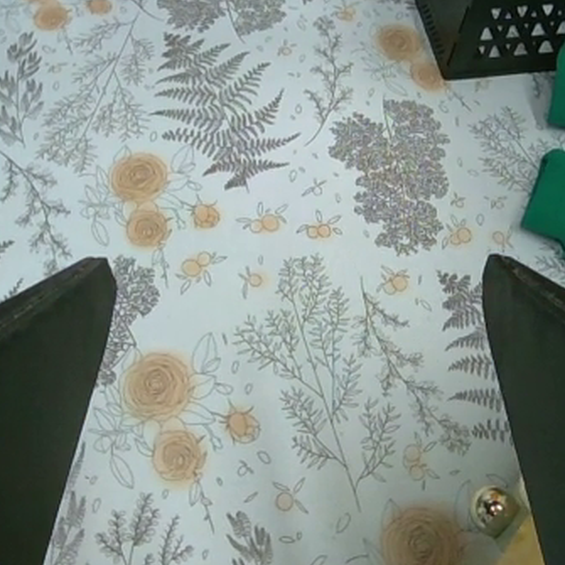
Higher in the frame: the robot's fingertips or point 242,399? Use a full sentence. In the frame, the robot's fingertips appear higher than point 242,399.
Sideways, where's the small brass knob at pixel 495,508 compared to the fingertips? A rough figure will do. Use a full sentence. The side-to-side move that centers the gripper on the small brass knob at pixel 495,508 is 4in right.
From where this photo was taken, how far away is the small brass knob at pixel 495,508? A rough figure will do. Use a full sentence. The range from the camera to the small brass knob at pixel 495,508 is 12in.
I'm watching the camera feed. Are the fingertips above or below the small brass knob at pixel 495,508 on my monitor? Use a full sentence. In the shot, the fingertips are above the small brass knob at pixel 495,508.
